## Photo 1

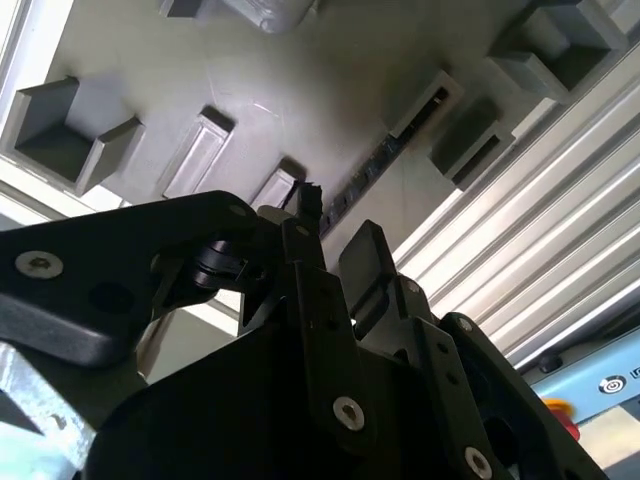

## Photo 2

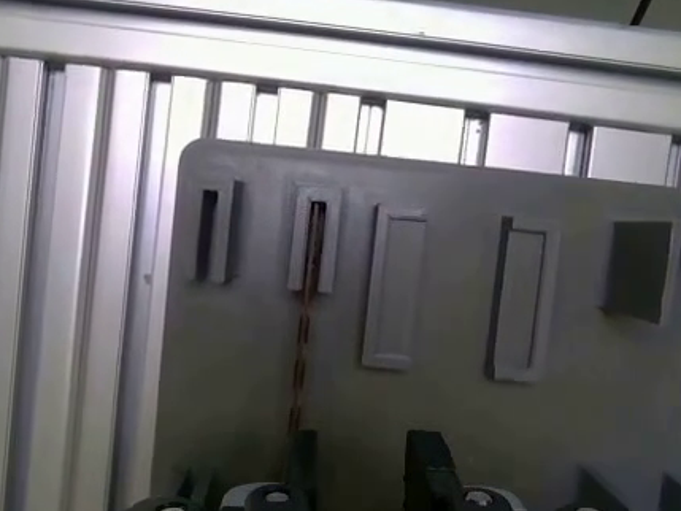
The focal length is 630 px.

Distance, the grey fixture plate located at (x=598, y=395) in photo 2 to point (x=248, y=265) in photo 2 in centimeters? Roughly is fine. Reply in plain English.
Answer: approx 14cm
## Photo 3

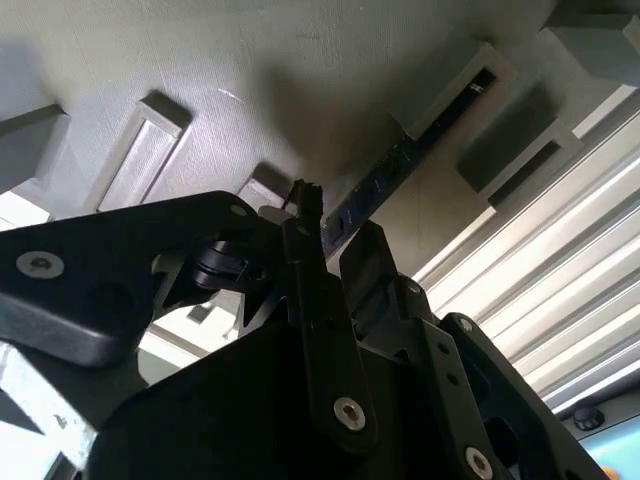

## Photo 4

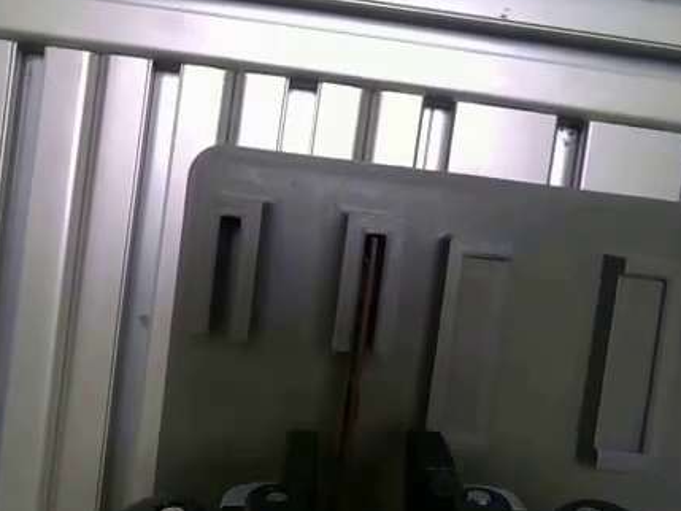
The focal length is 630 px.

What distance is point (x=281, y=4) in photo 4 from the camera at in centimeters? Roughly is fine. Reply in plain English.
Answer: I'd estimate 18cm.
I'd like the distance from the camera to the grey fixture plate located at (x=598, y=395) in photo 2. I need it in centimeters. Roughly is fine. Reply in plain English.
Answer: It's about 24cm away.
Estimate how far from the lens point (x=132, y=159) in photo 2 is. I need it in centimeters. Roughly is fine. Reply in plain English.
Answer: Roughly 23cm.
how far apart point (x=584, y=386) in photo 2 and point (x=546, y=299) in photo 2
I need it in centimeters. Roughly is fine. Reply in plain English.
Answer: Somewhere around 4cm.
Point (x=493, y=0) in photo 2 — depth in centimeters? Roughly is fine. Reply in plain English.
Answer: Its depth is about 102cm.
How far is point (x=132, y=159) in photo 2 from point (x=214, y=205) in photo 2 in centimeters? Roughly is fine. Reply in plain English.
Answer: 5cm or so.
